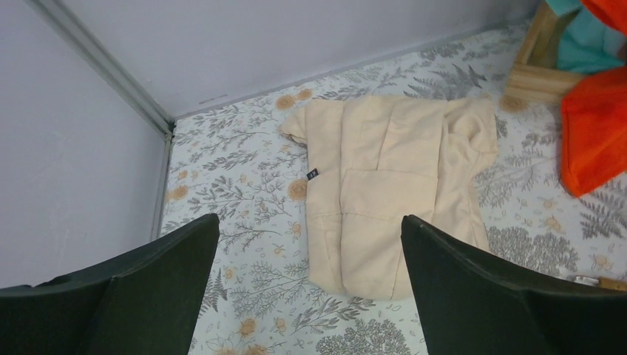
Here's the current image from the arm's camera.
Question: From where this photo was taken, how far away is the beige garment located at (x=399, y=186)?
Options: 790 millimeters | 106 millimeters | 207 millimeters | 405 millimeters
Answer: 405 millimeters

Question: Estimate the real-world distance between the beige garment located at (x=399, y=186) and pixel (x=82, y=42).
Options: 368 millimeters | 538 millimeters
Answer: 538 millimeters

Question: How far is pixel (x=270, y=144) from me, looking through this camera?
Options: 306 millimeters | 567 millimeters | 165 millimeters
Answer: 567 millimeters

Question: Does pixel (x=343, y=274) lie beyond 200 millimeters of the camera?
Options: No | Yes
Answer: Yes

Question: What's the depth to pixel (x=579, y=252)?
Options: 365 millimeters | 195 millimeters
Answer: 365 millimeters

Question: Taking depth into account, what's the distance between pixel (x=398, y=46) and pixel (x=299, y=254)?
Options: 137 millimeters | 446 millimeters | 247 millimeters | 806 millimeters
Answer: 446 millimeters

Question: If I'm looking through this camera, how far away is pixel (x=398, y=46)?
Options: 619 millimeters | 432 millimeters
Answer: 619 millimeters

Question: Pixel (x=82, y=42) nearer to the lens than pixel (x=608, y=286)?
Options: Yes | No
Answer: No

